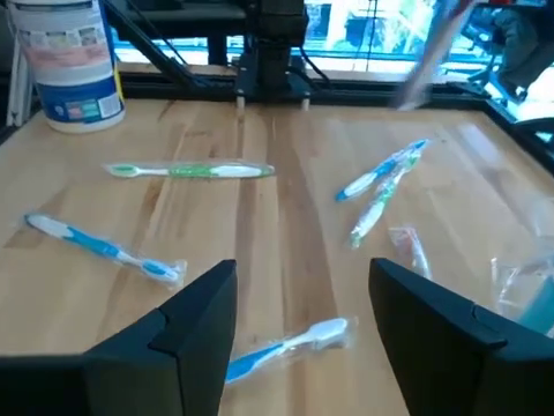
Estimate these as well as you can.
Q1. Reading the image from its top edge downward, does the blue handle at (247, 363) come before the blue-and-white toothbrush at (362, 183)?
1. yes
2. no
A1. 2

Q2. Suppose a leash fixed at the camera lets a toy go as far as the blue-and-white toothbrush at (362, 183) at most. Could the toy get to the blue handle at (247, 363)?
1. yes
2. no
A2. 1

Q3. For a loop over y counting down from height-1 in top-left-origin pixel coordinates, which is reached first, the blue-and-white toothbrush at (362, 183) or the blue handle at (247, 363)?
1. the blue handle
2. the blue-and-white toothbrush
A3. 1

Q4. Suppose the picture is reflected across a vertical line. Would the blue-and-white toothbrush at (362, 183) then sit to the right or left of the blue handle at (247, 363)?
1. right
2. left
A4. 2

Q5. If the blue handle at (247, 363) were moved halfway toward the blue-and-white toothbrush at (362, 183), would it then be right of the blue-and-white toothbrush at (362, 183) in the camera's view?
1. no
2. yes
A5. 1

